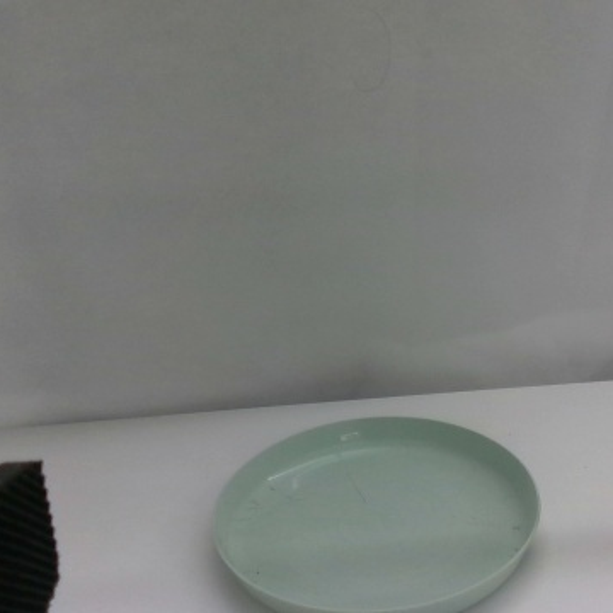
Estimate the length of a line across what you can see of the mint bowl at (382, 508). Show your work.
Physical size ≈ 18.4 cm
Opposite edges: (215, 515), (538, 515)
Size in the image = 538 - 215 = 323 px
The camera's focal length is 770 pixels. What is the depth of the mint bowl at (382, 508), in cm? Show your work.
Distance from the camera = focal length * physical size / size in the image = 770 * 18.4 / 323 = 43.9 cm
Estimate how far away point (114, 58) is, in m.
0.53
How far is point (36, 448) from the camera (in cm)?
57.5
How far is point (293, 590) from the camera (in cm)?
39.8
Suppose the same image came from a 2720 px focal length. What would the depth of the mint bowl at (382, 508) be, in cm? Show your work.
Distance from the camera = focal length * physical size / size in the image = 2720 * 18.4 / 323 = 154.9 cm
